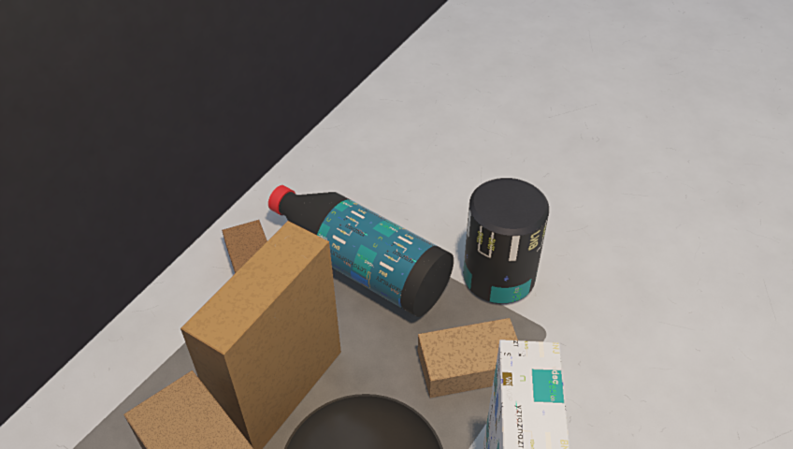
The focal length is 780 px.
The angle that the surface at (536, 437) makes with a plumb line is 90°.
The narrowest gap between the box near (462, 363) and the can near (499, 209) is 4 cm.
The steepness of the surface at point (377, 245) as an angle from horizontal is 23°.
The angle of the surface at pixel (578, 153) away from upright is 90°.
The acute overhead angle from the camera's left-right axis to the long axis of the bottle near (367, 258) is 36°.
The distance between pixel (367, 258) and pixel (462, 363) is 13 cm.
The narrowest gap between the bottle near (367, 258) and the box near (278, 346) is 6 cm.
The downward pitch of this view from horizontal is 48°.
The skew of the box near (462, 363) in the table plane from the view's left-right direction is 12°.
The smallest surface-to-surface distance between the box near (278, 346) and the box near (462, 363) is 7 cm.
